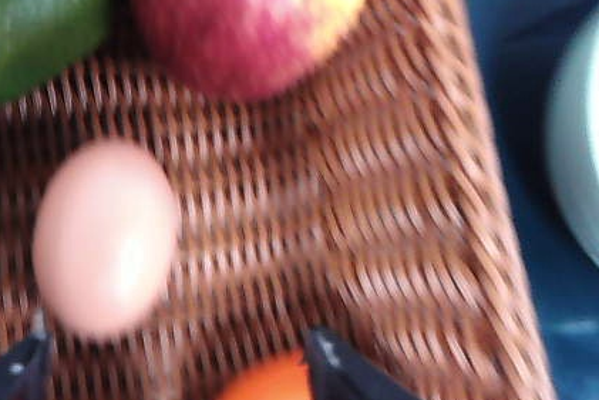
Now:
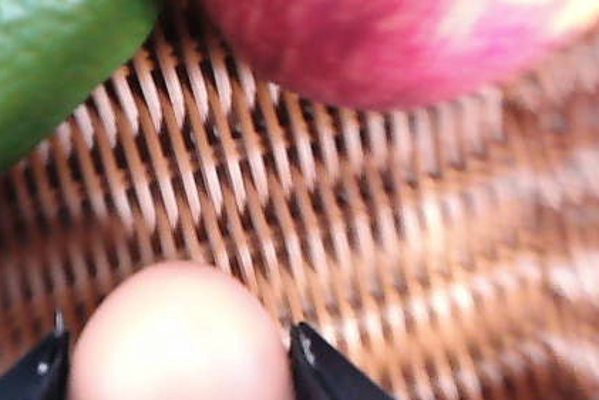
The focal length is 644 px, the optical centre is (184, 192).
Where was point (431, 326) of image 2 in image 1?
[259, 261]
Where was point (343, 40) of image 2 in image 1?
[202, 30]
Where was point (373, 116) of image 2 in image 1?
[230, 121]
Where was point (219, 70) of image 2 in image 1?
[141, 80]
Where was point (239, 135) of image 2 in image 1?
[149, 122]
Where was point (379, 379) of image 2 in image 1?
[223, 295]
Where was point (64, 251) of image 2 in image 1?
[26, 179]
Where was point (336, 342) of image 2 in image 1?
[196, 261]
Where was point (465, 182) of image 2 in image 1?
[281, 168]
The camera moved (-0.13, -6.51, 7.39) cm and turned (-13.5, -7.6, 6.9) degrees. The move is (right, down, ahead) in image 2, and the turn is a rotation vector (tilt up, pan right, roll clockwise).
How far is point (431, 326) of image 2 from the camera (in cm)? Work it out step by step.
Match in image 1: (259, 261)
Lens distortion: small
Corrected for the turn = (259, 261) rotated by (13.5, 7.6, -6.9) degrees = (347, 93)
Disparity in y = 93 - 326 = -233 px
Pixels from centre = 93 - 192 = -99 px
Depth = (focal length · move down - pixels from centre · move ahead) / disparity = (644 · (-6.51) - (-99) · 7.39) / (-233) = (-4192.44 - (-731.61)) / (-233) = -3460.83 / (-233) = 14.9 cm
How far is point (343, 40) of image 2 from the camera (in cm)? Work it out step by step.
Match in image 1: (202, 30)
Lens distortion: small
Corrected for the turn = (202, 30) rotated by (13.5, 7.6, -6.9) degrees = (263, -154)
Disparity in y = -154 - 40 = -194 px
Pixels from centre = -154 - 192 = -346 px
Depth = (focal length · move down - pixels from centre · move ahead) / disparity = (644 · (-6.51) - (-346) · 7.39) / (-194) = (-4192.44 - (-2556.94)) / (-194) = -1635.5 / (-194) = 8.4 cm
